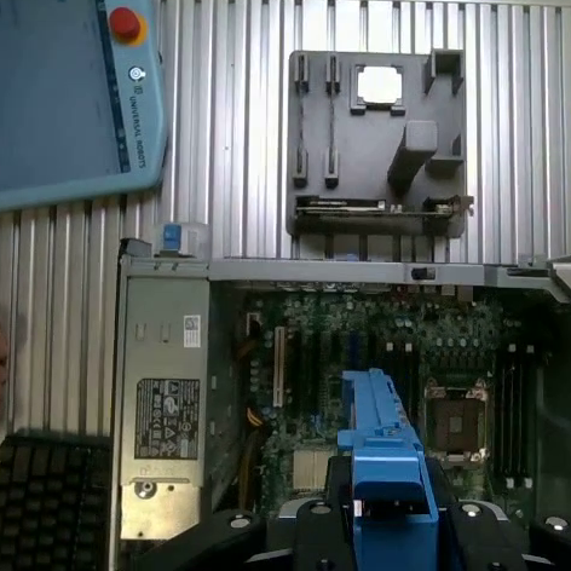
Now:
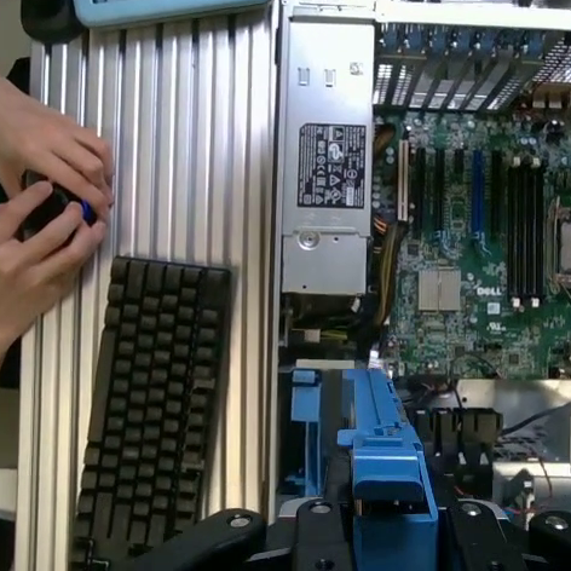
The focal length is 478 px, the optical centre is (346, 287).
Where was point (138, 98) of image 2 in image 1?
[32, 275]
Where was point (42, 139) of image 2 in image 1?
out of view
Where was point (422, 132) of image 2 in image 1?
[302, 313]
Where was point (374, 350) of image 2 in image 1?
hidden
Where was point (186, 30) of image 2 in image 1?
[79, 209]
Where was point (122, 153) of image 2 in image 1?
[17, 326]
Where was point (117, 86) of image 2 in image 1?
[12, 263]
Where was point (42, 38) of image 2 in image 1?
out of view
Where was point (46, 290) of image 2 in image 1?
out of view
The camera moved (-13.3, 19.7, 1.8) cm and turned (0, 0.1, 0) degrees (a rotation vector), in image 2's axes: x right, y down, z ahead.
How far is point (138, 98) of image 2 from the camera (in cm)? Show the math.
Match in image 1: (32, 275)
Lens distortion: small
Corrected for the turn = (32, 275) rotated by (0, -0.1, 0) degrees = (31, 275)
Shift in y = 275 - 98 = 177 px
Pixels from centre = 275 - 287 = -12 px
Depth = (focal length × move down - pixels from centre × move ahead) / shift = (478 × 19.7 - (-12) × 1.8) / 177 = (9416.6 - (-21.6)) / 177 = 9438.2 / 177 = 53.3 cm
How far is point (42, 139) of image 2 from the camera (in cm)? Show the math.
Match in image 1: out of view, so can't triangulate
Depth ≈ 46.4 cm
